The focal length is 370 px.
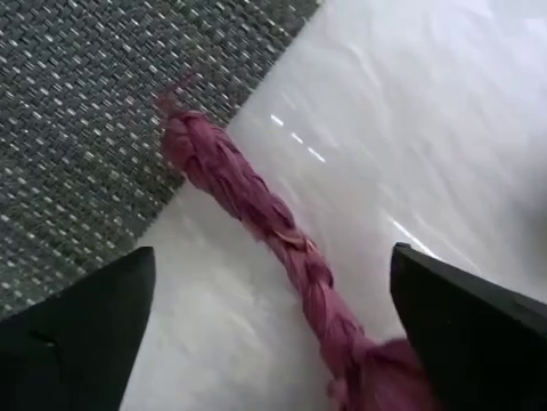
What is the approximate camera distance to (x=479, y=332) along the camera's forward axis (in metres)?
0.07

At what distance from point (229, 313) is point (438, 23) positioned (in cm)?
12.7

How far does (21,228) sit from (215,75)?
0.287 feet

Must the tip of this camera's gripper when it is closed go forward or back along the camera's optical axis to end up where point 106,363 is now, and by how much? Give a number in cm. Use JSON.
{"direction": "back", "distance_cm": 3.7}

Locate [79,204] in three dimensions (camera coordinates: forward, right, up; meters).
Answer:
(0.125, -0.069, 0.000)

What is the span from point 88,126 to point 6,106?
0.091 feet

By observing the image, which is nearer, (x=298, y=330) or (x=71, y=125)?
(x=71, y=125)

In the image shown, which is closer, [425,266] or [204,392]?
[425,266]

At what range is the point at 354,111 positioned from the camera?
0.13 metres

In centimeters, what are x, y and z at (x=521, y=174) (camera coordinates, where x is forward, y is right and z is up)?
(14.5, 9.2, 1.2)

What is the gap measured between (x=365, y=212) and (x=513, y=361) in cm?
7.7

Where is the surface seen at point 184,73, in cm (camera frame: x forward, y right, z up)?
(12.2, -3.0, 4.4)

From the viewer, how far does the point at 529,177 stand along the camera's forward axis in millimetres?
146

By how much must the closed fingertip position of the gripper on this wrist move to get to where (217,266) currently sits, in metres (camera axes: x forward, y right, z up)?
(0.026, -0.023, -0.004)

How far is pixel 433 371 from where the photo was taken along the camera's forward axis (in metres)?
0.09

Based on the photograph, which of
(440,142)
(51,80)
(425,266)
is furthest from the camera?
(440,142)

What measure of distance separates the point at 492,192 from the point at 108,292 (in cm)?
13.8

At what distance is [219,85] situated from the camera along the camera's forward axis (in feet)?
0.41

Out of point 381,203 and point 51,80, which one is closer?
point 51,80

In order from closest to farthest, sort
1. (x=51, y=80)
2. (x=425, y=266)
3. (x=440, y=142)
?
(x=425, y=266), (x=51, y=80), (x=440, y=142)

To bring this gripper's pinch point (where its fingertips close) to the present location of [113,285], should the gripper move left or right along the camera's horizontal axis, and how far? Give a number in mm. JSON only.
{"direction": "left", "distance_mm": 36}

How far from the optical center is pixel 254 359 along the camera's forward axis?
14.5cm

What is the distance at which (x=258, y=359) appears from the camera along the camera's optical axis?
14.5 centimetres

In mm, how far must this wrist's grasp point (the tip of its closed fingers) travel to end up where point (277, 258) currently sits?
28

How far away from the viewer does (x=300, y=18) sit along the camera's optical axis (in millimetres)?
124

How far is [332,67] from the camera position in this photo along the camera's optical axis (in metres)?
0.13

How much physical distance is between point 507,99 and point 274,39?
8.7 cm
